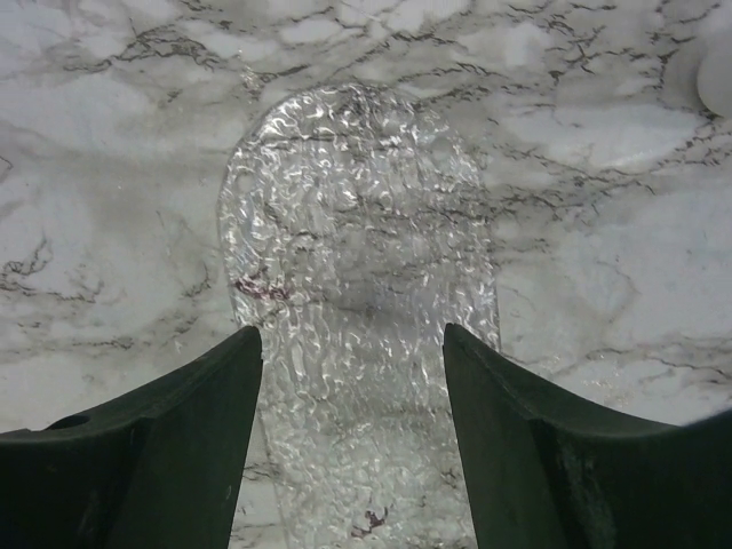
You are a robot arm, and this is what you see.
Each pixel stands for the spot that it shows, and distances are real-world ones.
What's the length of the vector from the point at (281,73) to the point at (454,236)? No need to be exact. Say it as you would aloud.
Ten centimetres.
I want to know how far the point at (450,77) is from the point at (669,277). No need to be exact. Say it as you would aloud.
Thirteen centimetres.
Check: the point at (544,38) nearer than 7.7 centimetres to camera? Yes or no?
No.
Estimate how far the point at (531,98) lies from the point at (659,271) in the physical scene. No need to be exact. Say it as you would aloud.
Nine centimetres.
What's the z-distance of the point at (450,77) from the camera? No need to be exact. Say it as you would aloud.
Eighteen centimetres.
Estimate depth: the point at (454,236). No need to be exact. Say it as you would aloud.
Nineteen centimetres.
